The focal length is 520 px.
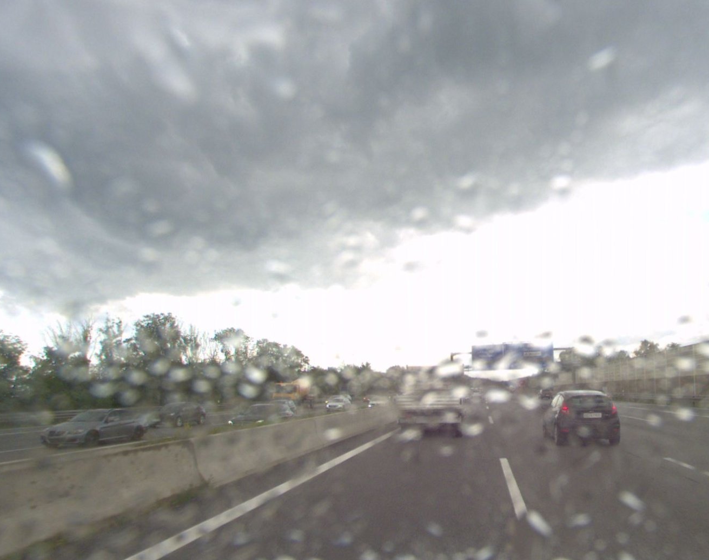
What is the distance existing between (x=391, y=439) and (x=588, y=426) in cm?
683

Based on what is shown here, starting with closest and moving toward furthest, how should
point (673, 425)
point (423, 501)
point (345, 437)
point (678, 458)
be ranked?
point (423, 501)
point (678, 458)
point (345, 437)
point (673, 425)

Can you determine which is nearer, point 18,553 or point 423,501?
point 18,553

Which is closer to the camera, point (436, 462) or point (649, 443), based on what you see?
point (436, 462)

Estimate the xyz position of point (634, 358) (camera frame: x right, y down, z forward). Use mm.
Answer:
(38202, 9867, 65403)

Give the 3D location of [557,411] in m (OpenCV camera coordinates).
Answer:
(4.66, 2.91, 11.15)

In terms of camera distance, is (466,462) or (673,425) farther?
(673,425)

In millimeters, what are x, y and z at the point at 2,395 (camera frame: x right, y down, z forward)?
(-46431, 16461, 81308)

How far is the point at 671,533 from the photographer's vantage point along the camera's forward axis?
4.47m

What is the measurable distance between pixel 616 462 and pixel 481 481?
10.9ft

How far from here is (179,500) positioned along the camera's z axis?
7663mm

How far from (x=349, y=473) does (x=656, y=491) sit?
17.7 feet

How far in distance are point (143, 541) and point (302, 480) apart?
373cm

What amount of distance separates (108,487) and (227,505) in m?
1.37

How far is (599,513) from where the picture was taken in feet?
17.9

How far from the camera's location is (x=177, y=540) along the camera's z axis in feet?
18.3

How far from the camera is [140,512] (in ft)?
22.6

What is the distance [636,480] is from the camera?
7.33 meters

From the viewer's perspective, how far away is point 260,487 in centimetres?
842

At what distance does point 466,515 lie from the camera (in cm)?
579

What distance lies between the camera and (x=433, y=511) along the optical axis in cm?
611

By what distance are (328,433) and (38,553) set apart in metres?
10.1

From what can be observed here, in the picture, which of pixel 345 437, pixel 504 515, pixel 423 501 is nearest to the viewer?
pixel 504 515
